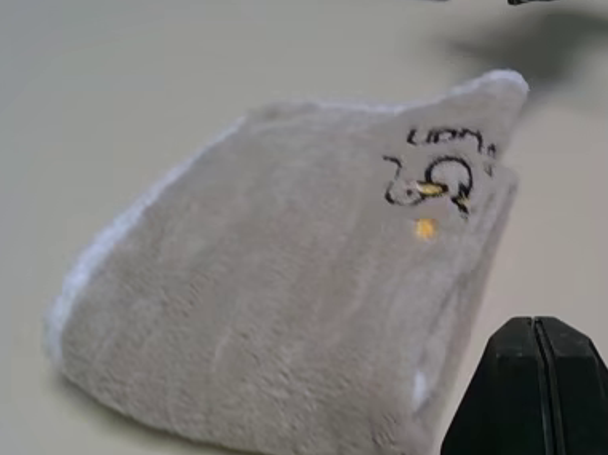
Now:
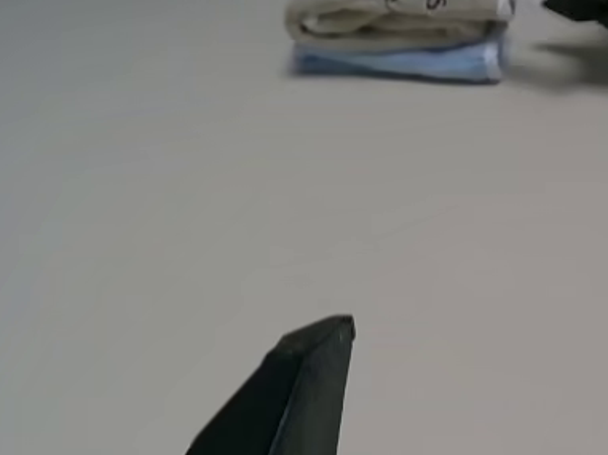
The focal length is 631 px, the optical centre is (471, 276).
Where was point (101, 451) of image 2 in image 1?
[11, 338]
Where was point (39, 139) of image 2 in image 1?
out of view
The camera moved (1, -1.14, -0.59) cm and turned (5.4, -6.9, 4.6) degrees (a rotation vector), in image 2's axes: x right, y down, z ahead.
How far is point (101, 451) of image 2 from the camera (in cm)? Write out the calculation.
In image 1: (11, 338)
Lens distortion: small
Without the rotation = (11, 338) rotated by (-5.4, 6.9, -4.6) degrees = (121, 424)
Shift in y = 424 - 451 = -27 px
Pixels from centre = 424 - 276 = 148 px
Depth = (focal length * move down - pixels from centre * move ahead) / shift = (631 * (-1.14) - 148 * (-0.59)) / (-27) = (-719.34 - (-87.32)) / (-27) = -632.02 / (-27) = 23.4 cm
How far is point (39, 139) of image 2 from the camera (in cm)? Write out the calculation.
In image 1: out of view, so can't triangulate
Depth: about 43.9 cm
